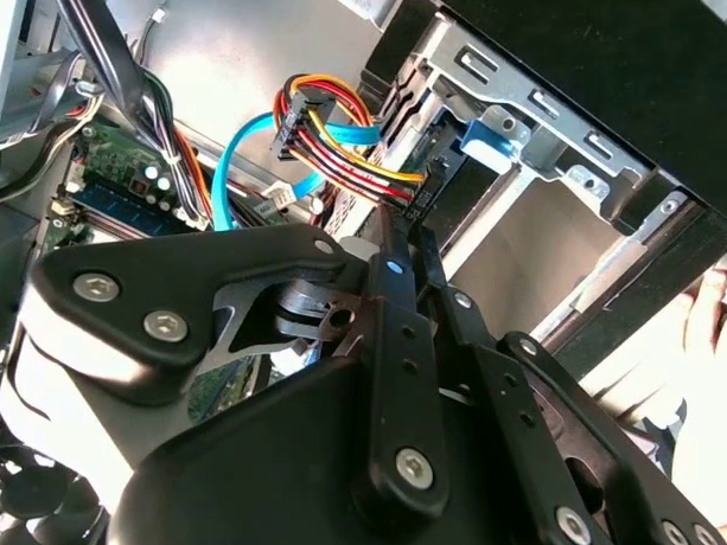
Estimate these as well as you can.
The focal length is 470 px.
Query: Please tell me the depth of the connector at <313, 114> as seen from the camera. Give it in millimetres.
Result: 157
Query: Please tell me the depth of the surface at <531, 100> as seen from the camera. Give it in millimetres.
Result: 131
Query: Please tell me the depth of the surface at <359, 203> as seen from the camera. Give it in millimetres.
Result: 174
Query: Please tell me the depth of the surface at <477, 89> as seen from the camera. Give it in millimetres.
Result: 130
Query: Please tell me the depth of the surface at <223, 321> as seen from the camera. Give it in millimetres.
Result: 93
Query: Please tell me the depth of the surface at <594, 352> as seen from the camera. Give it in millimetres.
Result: 170
